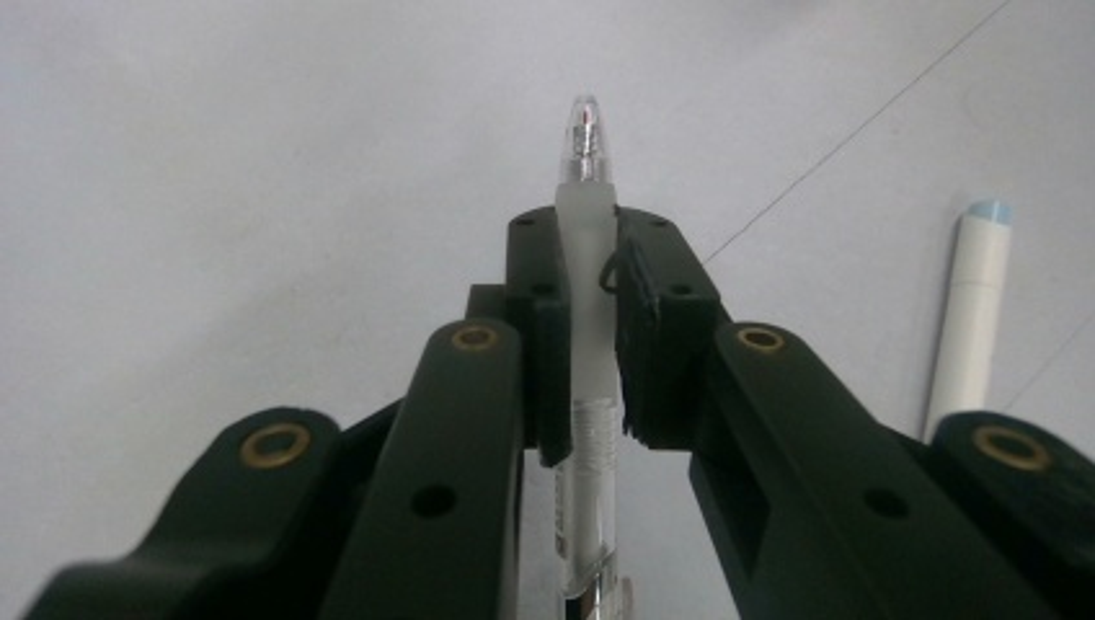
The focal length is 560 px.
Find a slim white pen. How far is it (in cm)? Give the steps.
Position in the image: (980, 267)
Opposite edges: (945, 318), (996, 327)
Size in the image = √((996 − 945)² + (327 − 318)²) = 52 px
Physical size ≈ 1.5 cm
Depth = focal length × physical size ÷ size in the image = 560 × 1.5 ÷ 52 = 16.2 cm
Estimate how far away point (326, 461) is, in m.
0.062
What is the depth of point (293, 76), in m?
0.164
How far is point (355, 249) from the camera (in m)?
0.157
